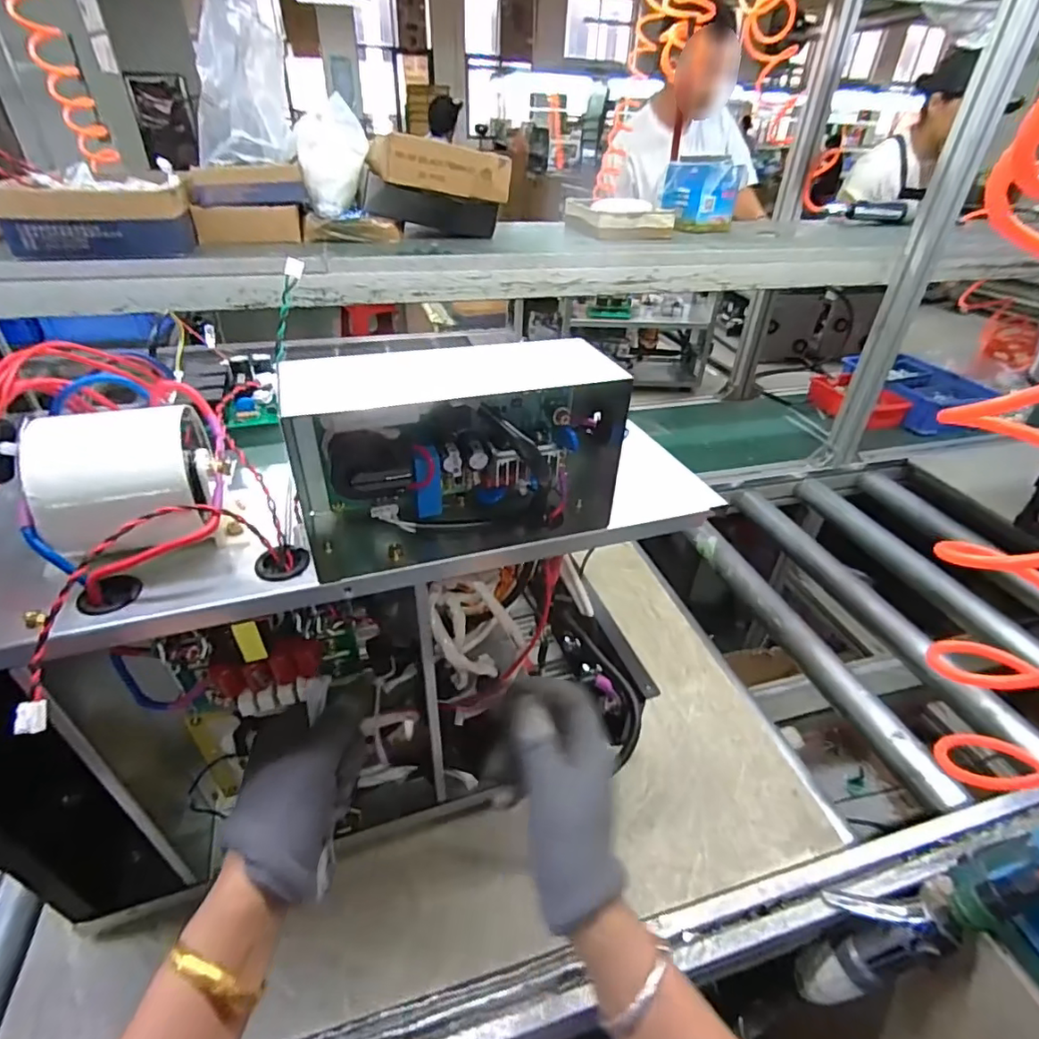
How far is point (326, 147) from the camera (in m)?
0.724
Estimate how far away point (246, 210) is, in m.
0.701
